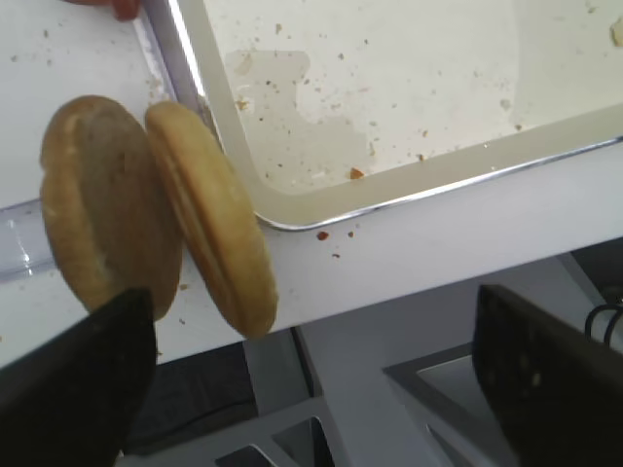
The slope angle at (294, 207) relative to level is 72 degrees.
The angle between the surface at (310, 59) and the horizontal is 1 degree.
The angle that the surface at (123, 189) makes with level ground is 89 degrees.
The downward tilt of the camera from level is 70 degrees.
